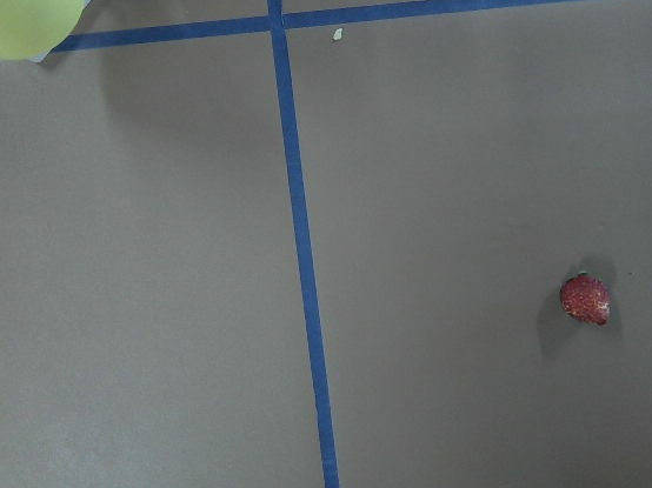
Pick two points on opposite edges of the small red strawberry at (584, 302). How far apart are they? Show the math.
Actual size ≈ 2.8 cm
Edges: (577, 317), (597, 280)
Apparent size = √((597 - 577)² + (317 - 280)²) = 42 px
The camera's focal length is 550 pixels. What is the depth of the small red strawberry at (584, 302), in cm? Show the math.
Depth = focal length × actual size / apparent size = 550 × 2.8 / 42 = 36.7 cm
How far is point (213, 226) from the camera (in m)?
0.364
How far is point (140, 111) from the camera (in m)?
0.357
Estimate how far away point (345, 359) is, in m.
0.374
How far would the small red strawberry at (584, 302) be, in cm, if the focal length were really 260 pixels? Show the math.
Depth = focal length × actual size / apparent size = 260 × 2.8 / 42 = 17.3 cm
